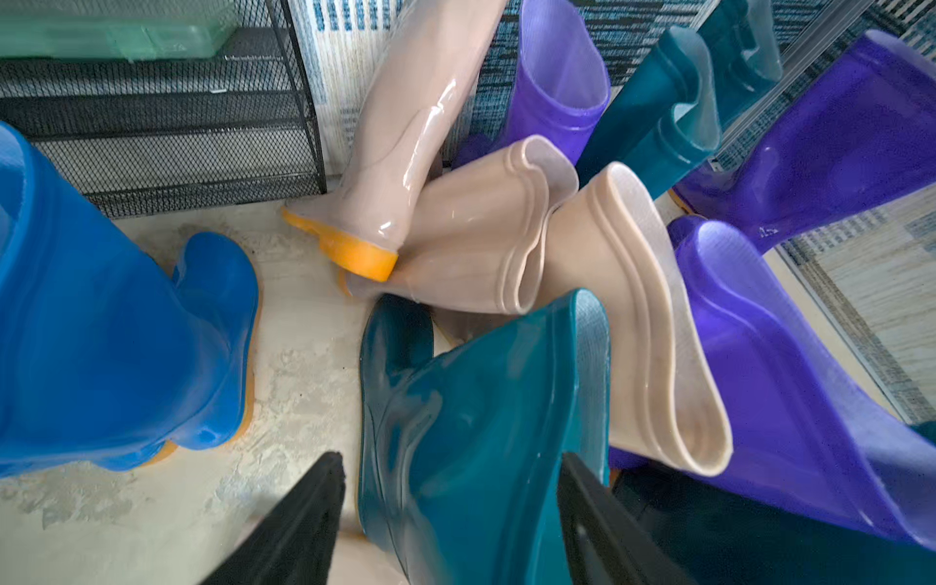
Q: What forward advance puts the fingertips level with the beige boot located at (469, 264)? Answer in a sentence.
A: Counting only the direction the gripper points, the beige boot located at (469, 264) is ahead of the jaw tips by 171 millimeters.
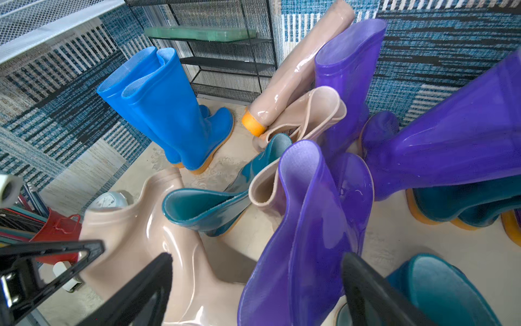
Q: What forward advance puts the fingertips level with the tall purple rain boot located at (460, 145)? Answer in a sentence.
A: Counting only the direction the gripper points, the tall purple rain boot located at (460, 145) is ahead of the jaw tips by 155 millimeters.
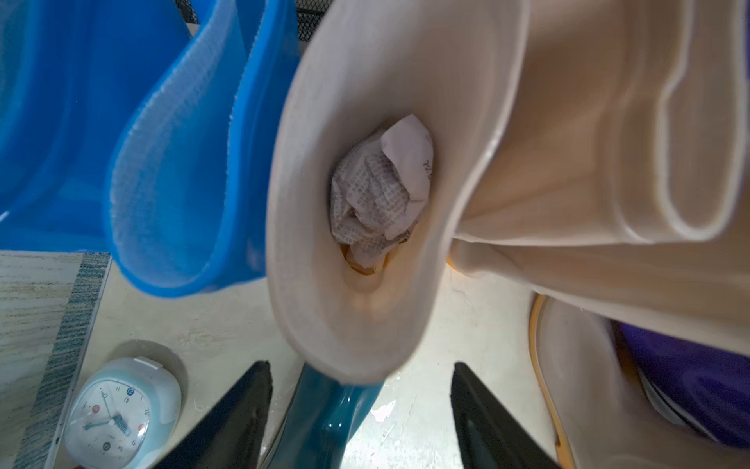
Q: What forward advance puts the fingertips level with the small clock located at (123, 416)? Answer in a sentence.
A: Counting only the direction the gripper points, the small clock located at (123, 416) is ahead of the jaw tips by 99 millimeters.
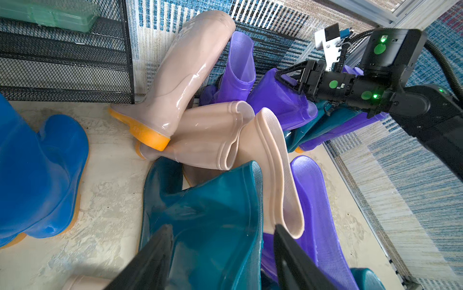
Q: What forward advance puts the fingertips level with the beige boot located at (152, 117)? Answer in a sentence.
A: Counting only the direction the gripper points, the beige boot located at (152, 117) is ahead of the jaw tips by 224 millimeters.
